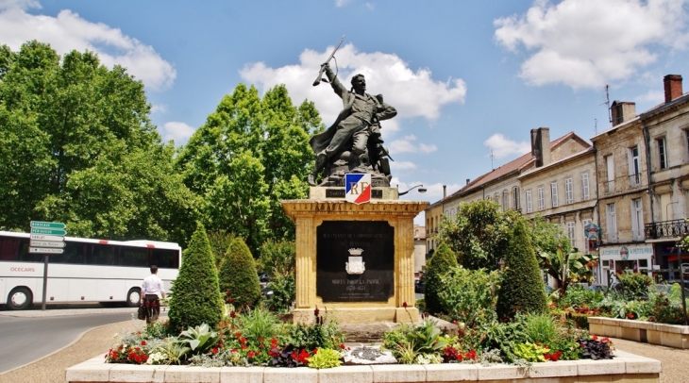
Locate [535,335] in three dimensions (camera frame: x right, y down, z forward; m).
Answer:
(2.84, 2.14, 8.21)

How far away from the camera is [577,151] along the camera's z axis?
50.5 metres

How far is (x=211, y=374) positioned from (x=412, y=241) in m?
4.59

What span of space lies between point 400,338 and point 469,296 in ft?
9.57

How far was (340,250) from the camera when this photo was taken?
10320 mm

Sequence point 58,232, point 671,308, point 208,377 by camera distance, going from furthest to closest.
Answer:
point 58,232
point 671,308
point 208,377

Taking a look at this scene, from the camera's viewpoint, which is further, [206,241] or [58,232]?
[58,232]

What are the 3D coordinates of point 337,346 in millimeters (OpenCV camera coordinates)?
(-103, 2257, 8031)

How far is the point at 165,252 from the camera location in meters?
29.1

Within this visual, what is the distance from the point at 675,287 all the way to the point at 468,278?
23.6ft

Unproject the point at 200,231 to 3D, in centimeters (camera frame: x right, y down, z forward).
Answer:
(-268, 75, 1030)

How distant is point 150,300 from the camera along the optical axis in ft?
48.1

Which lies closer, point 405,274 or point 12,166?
point 405,274

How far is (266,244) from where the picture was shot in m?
29.0

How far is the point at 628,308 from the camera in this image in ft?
49.3

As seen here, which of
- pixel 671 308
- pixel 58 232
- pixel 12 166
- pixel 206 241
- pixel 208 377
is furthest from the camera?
pixel 12 166

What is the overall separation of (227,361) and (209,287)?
2.49m

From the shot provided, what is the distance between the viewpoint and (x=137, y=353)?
25.6ft

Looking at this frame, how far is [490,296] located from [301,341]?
15.0ft

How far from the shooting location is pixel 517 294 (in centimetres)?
1045

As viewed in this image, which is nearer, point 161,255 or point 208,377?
point 208,377

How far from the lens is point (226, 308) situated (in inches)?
487

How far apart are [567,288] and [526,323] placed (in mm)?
12718
